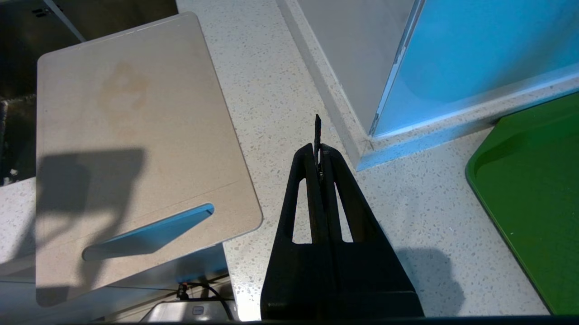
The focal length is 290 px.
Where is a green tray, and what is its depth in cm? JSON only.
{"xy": [523, 163], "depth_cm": 33.9}
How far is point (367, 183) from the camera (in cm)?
34.1
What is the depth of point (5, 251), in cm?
31.8
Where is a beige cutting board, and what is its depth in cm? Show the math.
Position in the image: (139, 157)
Opposite edges: (37, 183), (230, 120)
Apparent size = sqrt((230 - 37)^2 + (183 - 120)^2) = 203 px
Actual size: about 24.7 cm
Distance = focal length * actual size / apparent size = 290 * 24.7 / 203 = 35.3 cm
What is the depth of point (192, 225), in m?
0.329
